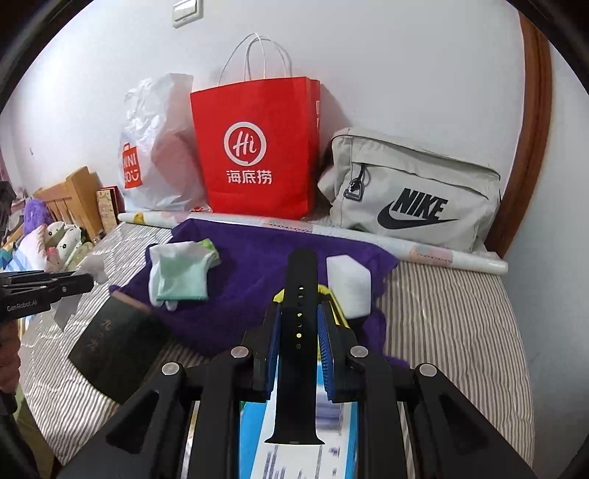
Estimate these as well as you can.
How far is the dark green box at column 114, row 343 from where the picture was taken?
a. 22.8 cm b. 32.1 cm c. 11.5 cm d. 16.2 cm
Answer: d. 16.2 cm
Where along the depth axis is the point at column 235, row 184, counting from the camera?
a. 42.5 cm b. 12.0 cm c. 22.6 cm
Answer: a. 42.5 cm
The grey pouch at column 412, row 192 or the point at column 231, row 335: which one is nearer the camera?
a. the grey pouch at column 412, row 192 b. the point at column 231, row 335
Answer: b. the point at column 231, row 335
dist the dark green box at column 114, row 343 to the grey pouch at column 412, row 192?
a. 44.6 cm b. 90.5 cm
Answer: a. 44.6 cm
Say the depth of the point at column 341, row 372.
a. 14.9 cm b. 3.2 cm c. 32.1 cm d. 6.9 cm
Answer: d. 6.9 cm
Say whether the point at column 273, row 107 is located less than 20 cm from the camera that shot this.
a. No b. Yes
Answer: a. No
